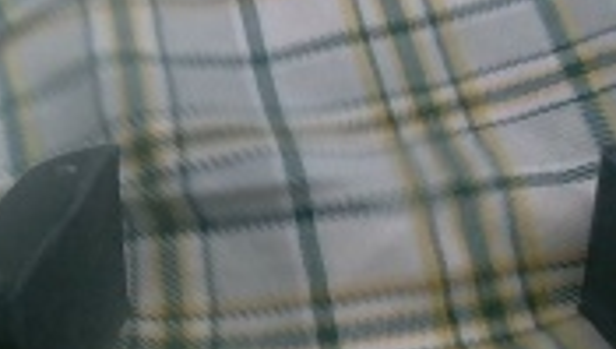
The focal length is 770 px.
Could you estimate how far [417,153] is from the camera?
11.1 centimetres

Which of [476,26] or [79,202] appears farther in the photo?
[476,26]

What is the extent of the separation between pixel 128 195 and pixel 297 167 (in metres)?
0.02

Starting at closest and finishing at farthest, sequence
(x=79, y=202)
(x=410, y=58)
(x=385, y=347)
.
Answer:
(x=79, y=202) < (x=385, y=347) < (x=410, y=58)

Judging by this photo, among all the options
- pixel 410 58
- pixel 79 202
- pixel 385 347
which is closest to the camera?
pixel 79 202

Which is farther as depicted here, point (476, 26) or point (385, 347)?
point (476, 26)

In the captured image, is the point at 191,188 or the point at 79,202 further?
the point at 191,188

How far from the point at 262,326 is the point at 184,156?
0.089ft

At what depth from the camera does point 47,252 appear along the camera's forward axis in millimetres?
70

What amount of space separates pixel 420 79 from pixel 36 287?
7.2cm

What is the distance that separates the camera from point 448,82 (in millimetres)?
120

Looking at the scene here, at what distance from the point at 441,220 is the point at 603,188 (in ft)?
0.08

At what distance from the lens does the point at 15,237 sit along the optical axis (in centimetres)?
7.2

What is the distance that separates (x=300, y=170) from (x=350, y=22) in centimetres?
3.3

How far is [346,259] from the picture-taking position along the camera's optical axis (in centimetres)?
10.3

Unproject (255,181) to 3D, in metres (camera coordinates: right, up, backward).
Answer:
(-0.007, -0.001, -0.108)

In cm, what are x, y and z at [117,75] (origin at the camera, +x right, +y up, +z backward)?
(-3.0, 1.5, -11.8)

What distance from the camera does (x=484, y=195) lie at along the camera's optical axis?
0.11 metres

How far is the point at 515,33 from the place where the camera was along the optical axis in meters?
0.12

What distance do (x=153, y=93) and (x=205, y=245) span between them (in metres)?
0.03

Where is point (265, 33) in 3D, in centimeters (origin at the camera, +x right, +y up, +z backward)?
(-0.7, 2.4, -12.7)

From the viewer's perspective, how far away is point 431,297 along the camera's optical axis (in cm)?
10.2

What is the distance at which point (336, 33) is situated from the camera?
0.13 meters
